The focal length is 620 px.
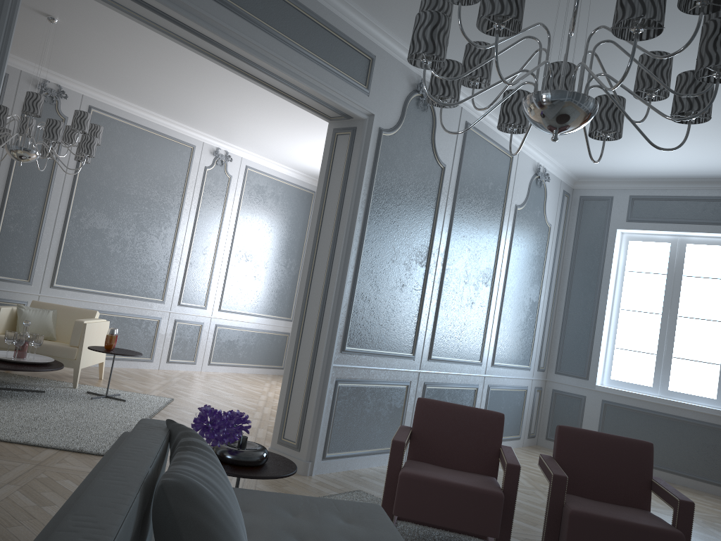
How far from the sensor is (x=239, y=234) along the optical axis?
307 inches

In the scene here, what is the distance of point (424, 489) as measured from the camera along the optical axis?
104 inches

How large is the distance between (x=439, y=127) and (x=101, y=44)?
2763 mm

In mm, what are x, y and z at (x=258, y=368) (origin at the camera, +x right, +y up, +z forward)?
(-1339, -1427, 8215)

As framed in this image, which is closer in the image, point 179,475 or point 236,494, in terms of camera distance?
point 179,475

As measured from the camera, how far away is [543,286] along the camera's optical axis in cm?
613

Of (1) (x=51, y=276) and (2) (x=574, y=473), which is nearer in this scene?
(2) (x=574, y=473)

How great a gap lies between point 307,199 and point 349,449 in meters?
5.16

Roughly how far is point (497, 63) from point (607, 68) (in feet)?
8.55

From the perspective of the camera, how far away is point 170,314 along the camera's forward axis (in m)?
7.11

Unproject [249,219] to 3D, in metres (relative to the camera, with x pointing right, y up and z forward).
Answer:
(-1.40, 0.51, 7.90)

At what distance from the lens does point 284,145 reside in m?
7.13

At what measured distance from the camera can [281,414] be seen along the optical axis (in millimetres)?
3887

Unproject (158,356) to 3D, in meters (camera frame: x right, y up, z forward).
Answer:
(-2.28, -1.09, 7.03)

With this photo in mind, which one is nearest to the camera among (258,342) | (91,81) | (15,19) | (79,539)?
(79,539)

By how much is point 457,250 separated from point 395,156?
3.48 ft

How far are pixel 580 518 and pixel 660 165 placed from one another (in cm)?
398

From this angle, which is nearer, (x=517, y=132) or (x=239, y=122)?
(x=517, y=132)

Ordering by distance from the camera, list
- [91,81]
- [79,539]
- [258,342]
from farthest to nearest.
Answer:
[258,342] → [91,81] → [79,539]

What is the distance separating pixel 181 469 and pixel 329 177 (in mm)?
3048

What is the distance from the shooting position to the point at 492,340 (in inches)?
212

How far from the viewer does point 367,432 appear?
4.11 m

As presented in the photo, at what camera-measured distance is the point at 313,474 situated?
12.2 ft
